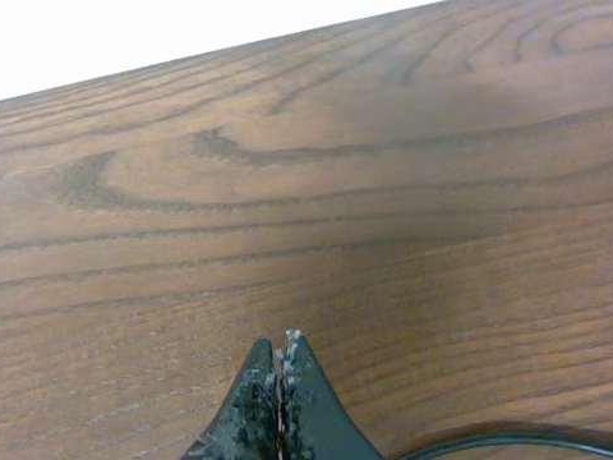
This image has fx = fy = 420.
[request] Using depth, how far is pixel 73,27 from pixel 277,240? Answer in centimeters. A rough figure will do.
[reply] roughly 18 cm
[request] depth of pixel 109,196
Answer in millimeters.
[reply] roughly 220 mm
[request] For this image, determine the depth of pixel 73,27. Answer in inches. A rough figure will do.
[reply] roughly 9 in
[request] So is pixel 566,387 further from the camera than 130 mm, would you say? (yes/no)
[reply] yes
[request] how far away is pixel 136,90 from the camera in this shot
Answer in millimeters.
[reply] roughly 251 mm
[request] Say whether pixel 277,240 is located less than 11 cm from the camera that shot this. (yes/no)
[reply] no
